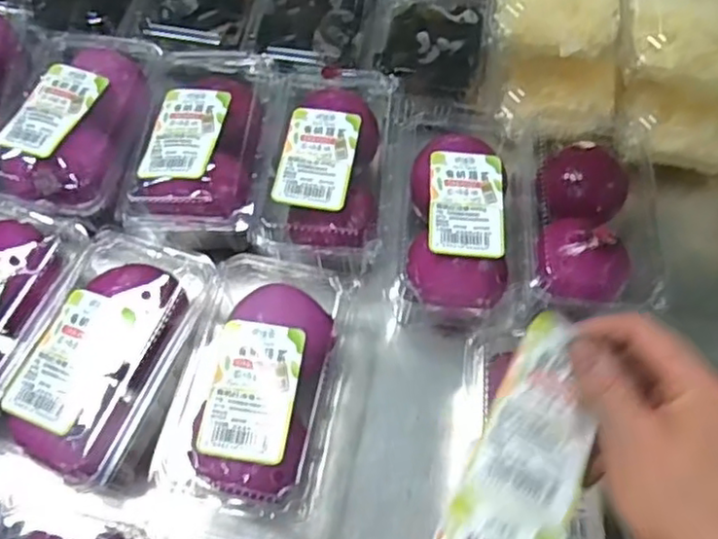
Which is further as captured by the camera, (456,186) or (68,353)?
(456,186)

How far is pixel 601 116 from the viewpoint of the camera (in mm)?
576

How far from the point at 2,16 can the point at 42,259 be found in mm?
260

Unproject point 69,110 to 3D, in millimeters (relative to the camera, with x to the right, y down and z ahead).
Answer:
(-231, -127, 525)

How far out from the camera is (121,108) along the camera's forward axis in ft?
1.803

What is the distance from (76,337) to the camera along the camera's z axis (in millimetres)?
441

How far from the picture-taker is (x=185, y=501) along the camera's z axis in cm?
47.6

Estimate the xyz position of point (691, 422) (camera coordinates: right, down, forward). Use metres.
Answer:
(0.143, 0.066, 0.284)

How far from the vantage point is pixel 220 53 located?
1.944 feet

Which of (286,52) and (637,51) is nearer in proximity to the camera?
(637,51)

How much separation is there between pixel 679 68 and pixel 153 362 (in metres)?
0.456

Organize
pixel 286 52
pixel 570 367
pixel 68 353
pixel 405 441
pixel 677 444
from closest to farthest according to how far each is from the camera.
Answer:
pixel 677 444, pixel 570 367, pixel 68 353, pixel 405 441, pixel 286 52

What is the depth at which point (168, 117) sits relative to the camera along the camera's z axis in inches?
20.57

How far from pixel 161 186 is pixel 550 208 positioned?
305 mm

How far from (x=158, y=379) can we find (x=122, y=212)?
145 mm

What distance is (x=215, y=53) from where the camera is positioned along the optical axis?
0.592 metres

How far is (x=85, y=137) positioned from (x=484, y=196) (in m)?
0.319

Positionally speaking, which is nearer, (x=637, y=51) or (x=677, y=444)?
(x=677, y=444)

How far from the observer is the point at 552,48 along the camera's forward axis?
538 millimetres

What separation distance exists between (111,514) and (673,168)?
21.32 inches

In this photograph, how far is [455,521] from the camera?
11.73 inches

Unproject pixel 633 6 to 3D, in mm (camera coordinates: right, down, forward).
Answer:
(226, -216, 541)

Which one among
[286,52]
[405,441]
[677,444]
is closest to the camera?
[677,444]
